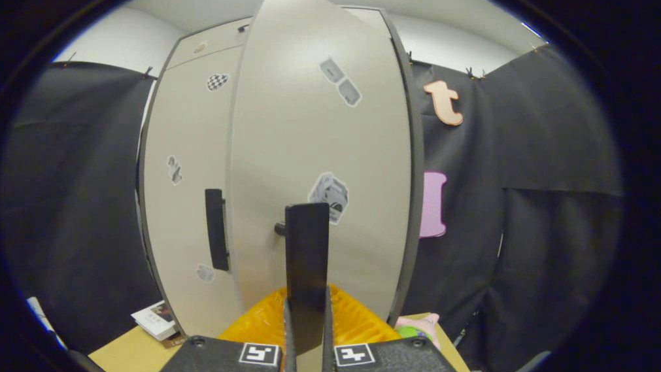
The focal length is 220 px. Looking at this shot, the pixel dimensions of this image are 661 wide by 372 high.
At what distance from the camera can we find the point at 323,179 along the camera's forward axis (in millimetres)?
226

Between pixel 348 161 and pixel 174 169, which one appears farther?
pixel 174 169

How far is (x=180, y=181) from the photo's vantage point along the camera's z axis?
1.013 ft

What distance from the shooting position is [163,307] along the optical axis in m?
0.45

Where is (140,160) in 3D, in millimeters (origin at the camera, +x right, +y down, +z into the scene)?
(-396, -78, 303)

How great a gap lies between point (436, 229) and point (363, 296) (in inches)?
28.00

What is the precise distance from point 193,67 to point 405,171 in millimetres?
490

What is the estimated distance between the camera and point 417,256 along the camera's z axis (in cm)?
88.0

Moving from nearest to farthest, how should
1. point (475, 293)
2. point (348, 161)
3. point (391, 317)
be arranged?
point (348, 161) → point (391, 317) → point (475, 293)

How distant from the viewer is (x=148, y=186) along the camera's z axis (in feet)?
1.01

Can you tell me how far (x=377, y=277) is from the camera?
28.5 centimetres

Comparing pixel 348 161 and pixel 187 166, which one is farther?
pixel 187 166

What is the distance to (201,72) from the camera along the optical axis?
314mm

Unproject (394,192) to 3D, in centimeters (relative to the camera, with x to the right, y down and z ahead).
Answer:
(8.9, 0.9, 28.1)

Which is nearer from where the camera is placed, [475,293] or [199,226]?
[199,226]

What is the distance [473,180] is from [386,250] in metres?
0.84

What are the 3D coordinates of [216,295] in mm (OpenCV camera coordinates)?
(-226, 247, 321)

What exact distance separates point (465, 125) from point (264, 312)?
1.14 metres

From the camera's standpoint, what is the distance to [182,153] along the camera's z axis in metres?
0.31

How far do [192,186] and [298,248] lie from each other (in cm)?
29.8

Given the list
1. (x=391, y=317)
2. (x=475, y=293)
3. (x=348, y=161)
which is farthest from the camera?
(x=475, y=293)

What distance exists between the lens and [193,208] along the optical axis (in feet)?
1.02

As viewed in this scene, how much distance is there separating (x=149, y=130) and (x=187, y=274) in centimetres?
36.4
